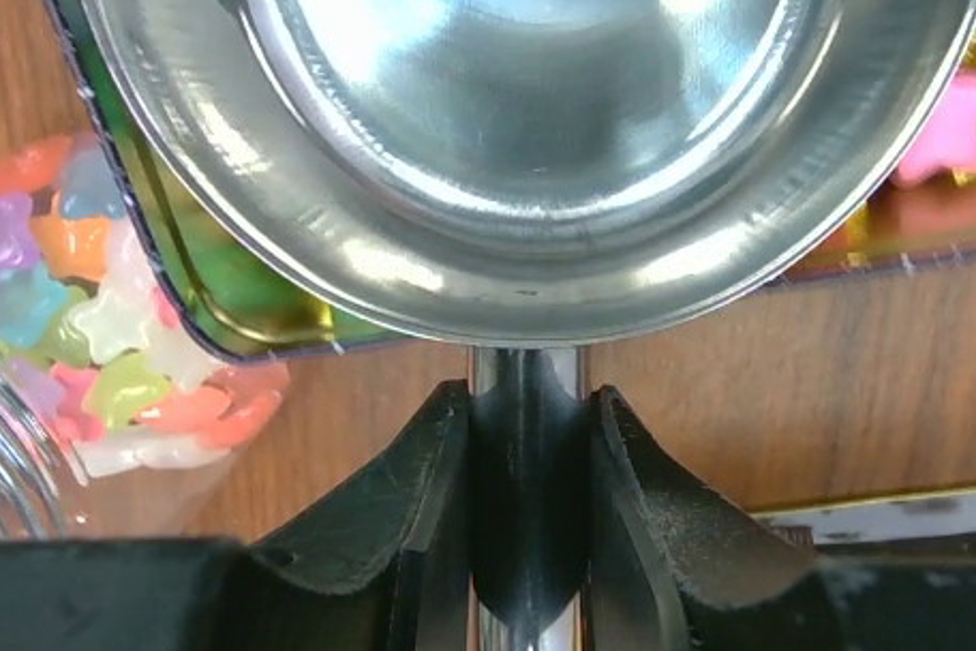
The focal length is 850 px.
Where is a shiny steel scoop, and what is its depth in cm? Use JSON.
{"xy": [525, 56], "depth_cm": 12.0}
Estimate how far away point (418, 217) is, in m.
0.119
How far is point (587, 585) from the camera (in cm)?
12.2
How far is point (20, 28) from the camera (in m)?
0.184
